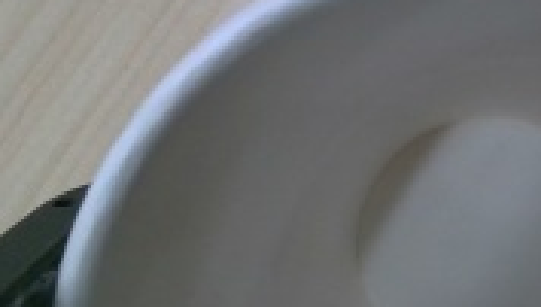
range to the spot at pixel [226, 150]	2.9 inches
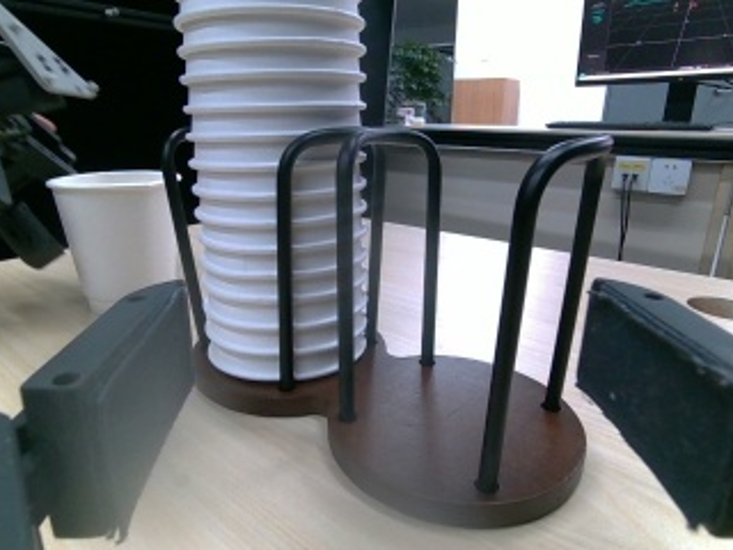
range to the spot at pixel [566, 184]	57.6 inches
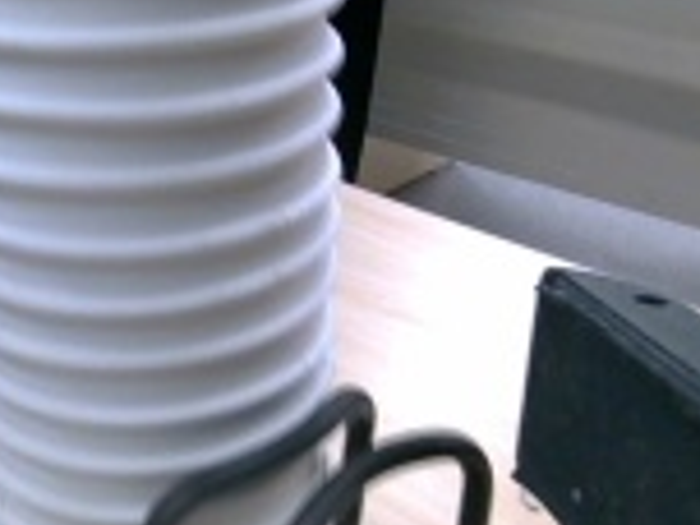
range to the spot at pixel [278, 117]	7.0 inches
